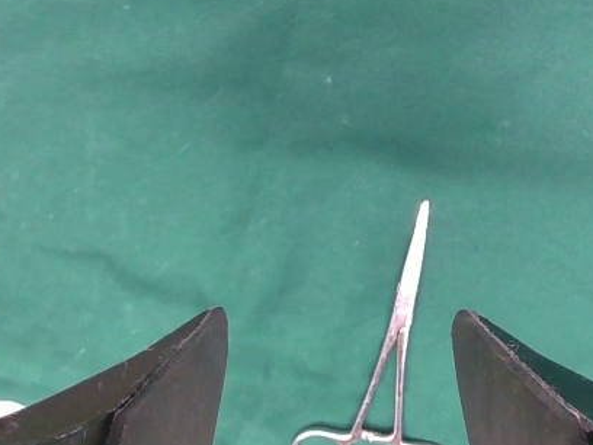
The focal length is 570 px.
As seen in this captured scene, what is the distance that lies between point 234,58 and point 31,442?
0.158 meters

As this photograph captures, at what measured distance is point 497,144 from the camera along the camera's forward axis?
0.195 m

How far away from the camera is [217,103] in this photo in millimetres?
210

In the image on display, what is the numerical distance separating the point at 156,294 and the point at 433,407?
137 mm

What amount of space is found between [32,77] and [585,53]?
192mm

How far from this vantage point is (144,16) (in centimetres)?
20.0

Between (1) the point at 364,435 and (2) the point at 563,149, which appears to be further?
(1) the point at 364,435

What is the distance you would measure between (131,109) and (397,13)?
0.102 metres

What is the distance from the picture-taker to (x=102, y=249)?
0.823ft

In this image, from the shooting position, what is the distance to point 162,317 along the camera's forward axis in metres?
0.261

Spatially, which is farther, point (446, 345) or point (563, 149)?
point (446, 345)

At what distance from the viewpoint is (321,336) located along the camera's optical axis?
0.250m

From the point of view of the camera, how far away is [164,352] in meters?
0.111

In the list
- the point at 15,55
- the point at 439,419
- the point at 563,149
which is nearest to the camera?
the point at 563,149

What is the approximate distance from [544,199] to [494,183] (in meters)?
0.019

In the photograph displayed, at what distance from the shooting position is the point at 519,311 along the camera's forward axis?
22.5 cm

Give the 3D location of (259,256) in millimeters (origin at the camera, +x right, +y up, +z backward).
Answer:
(-15, -14, -237)

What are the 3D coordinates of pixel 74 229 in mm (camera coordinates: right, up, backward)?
(-93, -3, -249)

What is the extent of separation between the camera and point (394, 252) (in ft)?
0.734

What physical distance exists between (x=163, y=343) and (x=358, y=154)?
114 millimetres

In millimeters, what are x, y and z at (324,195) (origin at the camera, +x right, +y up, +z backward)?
(11, 10, -218)

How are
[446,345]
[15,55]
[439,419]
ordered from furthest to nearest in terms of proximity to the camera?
[439,419] → [446,345] → [15,55]
